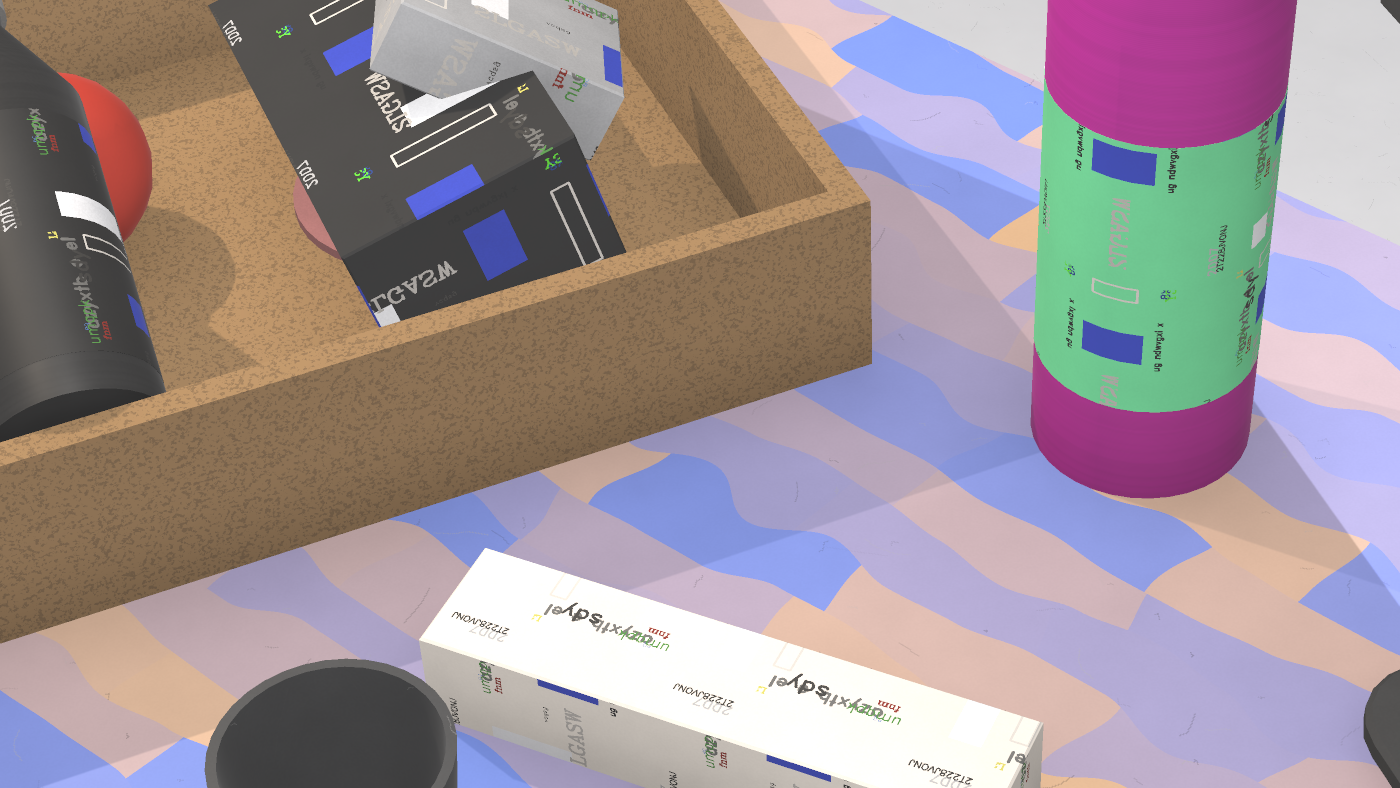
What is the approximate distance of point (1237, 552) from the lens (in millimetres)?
975

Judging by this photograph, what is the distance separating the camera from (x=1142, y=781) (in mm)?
905

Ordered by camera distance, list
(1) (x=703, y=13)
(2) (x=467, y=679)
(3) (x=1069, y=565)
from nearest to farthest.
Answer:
1. (2) (x=467, y=679)
2. (3) (x=1069, y=565)
3. (1) (x=703, y=13)

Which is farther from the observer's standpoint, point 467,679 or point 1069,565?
point 1069,565

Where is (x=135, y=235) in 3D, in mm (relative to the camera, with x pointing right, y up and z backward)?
(-216, 61, -1122)

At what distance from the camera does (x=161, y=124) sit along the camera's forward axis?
46.23 inches

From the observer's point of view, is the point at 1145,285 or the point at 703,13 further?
the point at 703,13

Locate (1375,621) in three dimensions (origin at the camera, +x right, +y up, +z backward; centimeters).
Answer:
(21.9, -7.4, -95.0)

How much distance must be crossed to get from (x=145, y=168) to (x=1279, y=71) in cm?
42.8

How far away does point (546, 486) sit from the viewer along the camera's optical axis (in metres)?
1.014

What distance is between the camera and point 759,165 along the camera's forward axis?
3.514ft

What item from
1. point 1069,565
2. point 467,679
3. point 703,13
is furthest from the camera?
point 703,13

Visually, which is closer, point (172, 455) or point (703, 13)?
point (172, 455)

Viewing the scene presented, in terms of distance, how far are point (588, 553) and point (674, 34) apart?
235 millimetres

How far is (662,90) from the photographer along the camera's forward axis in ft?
3.806

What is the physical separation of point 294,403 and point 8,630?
123 millimetres

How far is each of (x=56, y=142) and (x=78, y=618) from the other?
161 mm

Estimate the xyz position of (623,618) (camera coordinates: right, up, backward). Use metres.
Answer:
(-0.024, -0.070, -0.915)

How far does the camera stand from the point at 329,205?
1.026 m

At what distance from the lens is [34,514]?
0.942 m

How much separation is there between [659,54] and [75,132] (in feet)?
0.817

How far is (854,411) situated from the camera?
3.395 ft

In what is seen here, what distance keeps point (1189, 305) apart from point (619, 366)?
197 mm
